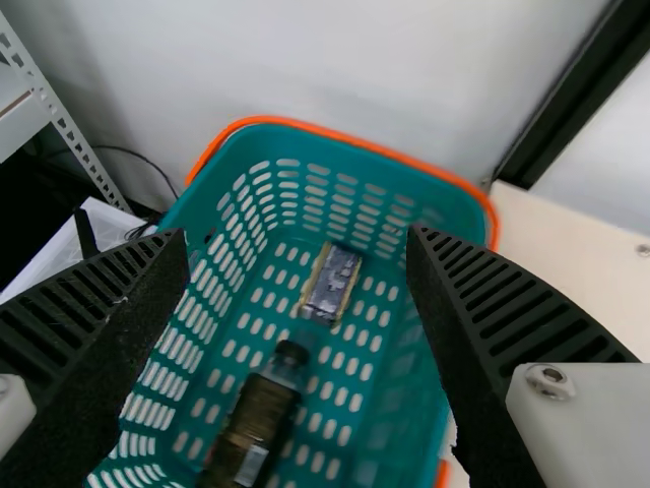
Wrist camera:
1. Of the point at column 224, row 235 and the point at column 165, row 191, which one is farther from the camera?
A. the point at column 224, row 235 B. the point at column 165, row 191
B
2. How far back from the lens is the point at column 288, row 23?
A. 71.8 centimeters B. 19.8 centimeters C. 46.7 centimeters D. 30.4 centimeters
C
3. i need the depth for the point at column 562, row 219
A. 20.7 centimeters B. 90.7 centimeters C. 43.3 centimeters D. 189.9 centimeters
C
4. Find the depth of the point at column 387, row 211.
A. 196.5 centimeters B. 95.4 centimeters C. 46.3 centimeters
C
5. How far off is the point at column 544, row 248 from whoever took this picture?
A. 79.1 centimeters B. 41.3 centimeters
B
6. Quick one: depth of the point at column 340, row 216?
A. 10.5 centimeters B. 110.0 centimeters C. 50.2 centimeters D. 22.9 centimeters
C
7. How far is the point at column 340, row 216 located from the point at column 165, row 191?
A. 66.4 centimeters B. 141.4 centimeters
A
